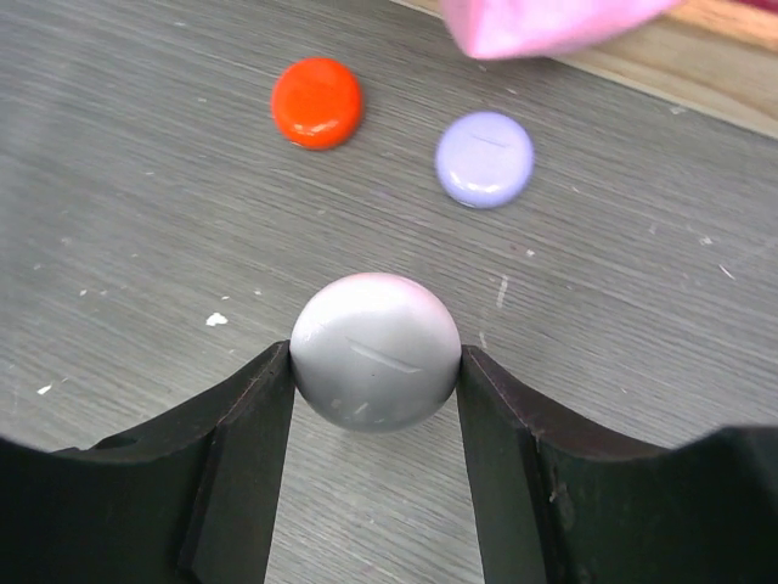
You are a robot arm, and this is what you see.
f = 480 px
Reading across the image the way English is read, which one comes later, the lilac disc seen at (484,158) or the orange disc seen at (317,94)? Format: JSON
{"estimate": "the lilac disc"}
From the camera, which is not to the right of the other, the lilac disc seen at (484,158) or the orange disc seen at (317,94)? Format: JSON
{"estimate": "the orange disc"}
